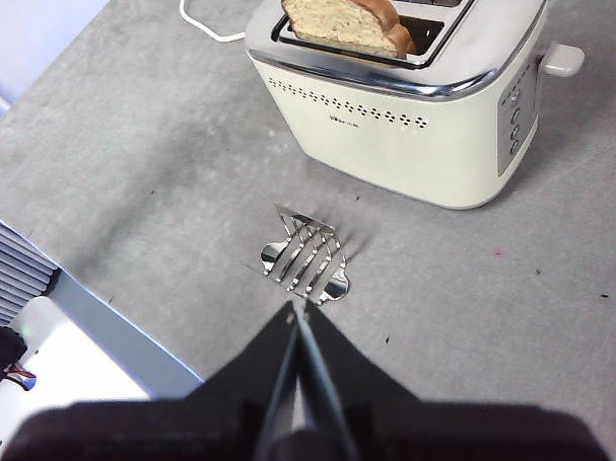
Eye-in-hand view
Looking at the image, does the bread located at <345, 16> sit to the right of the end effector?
yes
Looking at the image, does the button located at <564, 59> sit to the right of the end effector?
yes
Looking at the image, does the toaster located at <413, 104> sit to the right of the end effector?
yes
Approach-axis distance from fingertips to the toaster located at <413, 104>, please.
roughly 24.3 centimeters
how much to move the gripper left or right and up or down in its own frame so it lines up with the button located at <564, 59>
right by 20.1 centimeters and up by 6.2 centimeters
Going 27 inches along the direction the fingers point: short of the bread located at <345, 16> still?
no
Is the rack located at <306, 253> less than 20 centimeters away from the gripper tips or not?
no
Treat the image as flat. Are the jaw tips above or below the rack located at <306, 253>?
below
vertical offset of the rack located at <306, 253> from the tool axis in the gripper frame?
down by 14.1 centimeters
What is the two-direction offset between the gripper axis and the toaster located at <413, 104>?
right by 8.4 centimeters and up by 3.1 centimeters
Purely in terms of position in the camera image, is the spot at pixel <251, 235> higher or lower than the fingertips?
higher
